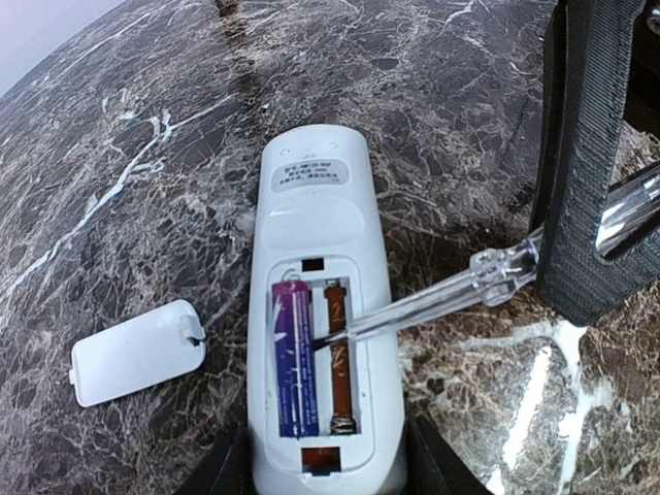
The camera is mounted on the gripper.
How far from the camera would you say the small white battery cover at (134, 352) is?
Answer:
4.5 in.
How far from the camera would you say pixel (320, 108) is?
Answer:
6.9 in.
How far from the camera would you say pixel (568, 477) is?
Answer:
3.1 in.
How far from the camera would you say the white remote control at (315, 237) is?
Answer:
4.4 in.
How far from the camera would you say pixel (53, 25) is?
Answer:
13.2 in.
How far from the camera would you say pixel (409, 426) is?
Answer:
3.4 in.
